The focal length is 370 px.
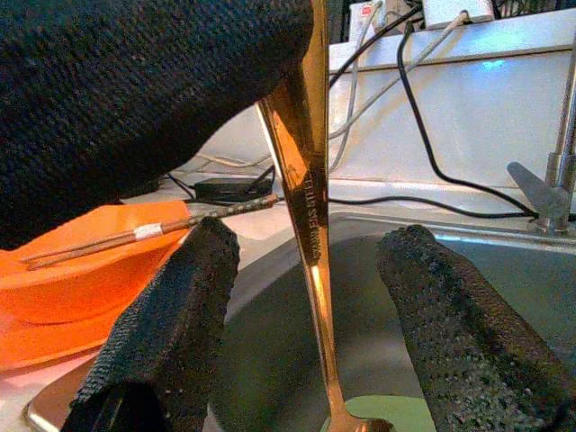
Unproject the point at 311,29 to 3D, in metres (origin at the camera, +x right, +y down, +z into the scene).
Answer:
(0.004, -0.033, 0.065)

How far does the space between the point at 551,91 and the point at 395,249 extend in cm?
45.6

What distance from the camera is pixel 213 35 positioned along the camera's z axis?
5.2 cm

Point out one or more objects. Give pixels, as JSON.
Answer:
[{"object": "pale green dish", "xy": [373, 414]}]

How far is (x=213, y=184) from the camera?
64.8 centimetres

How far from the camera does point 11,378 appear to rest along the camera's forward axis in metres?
0.216

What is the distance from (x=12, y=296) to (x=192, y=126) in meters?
0.226

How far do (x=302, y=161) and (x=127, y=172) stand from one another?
0.041m

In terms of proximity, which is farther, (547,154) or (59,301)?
(547,154)

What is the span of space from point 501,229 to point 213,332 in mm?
437

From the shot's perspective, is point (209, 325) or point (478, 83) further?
point (478, 83)

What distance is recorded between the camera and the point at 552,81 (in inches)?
16.56

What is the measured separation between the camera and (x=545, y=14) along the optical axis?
0.396m

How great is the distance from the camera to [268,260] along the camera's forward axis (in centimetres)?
38.2

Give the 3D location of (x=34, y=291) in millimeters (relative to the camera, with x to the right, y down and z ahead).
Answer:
(-151, 46, 211)

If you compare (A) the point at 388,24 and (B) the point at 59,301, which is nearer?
(B) the point at 59,301

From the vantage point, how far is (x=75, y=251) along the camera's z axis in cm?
30.0

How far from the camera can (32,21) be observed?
0.043m
